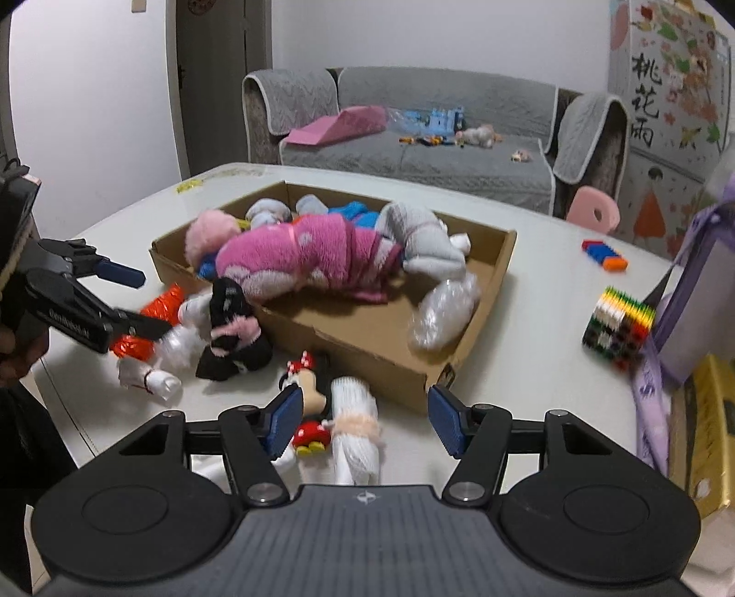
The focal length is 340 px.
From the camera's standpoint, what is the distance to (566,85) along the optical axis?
1187 mm

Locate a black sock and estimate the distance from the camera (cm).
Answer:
(230, 331), 21.4 cm

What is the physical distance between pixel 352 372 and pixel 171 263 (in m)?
0.207

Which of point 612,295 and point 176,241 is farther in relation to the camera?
point 176,241

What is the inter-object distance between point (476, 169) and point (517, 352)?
39.55 inches

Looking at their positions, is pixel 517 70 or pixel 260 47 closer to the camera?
pixel 517 70

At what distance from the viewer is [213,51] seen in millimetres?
1713

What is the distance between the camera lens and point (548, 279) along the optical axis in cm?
35.1

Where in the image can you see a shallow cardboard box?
[368, 349]

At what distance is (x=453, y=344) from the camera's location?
26.6 centimetres

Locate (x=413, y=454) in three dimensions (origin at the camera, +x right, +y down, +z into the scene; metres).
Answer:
(0.030, 0.085, 0.194)

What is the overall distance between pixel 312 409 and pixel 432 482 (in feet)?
0.272

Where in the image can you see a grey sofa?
(436, 165)

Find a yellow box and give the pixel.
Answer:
[703, 427]

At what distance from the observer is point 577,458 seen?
6.0cm

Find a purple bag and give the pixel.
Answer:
(698,294)

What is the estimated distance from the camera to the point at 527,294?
1.074 ft

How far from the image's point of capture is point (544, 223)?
18.89 inches

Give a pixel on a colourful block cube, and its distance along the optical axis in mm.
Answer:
(618, 326), 220 mm

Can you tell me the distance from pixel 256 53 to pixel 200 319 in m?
2.326

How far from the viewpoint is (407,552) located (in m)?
0.042

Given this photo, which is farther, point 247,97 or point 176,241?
point 247,97

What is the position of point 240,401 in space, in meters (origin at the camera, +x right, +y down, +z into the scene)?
(-0.088, 0.062, 0.224)
